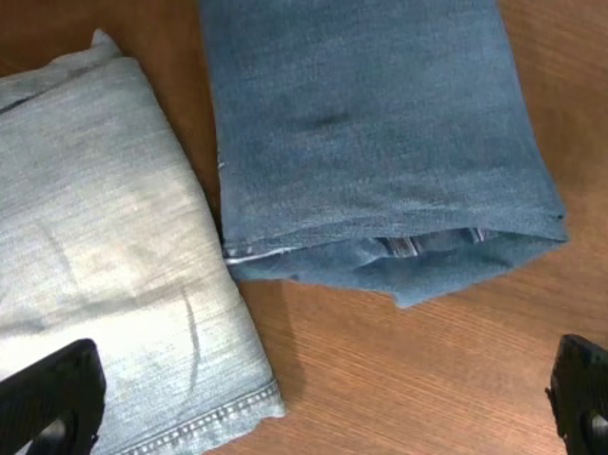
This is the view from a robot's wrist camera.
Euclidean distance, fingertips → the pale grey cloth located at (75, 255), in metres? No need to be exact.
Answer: 0.22 m
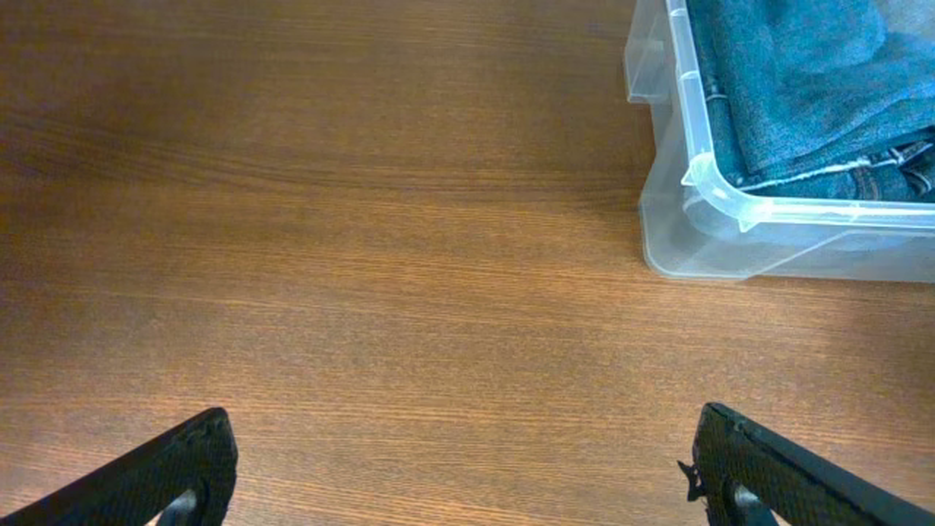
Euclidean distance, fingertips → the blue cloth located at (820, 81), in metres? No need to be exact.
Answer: 0.32 m
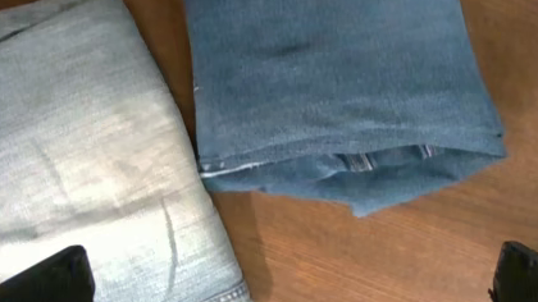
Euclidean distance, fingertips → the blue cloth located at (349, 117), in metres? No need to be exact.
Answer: 0.16 m
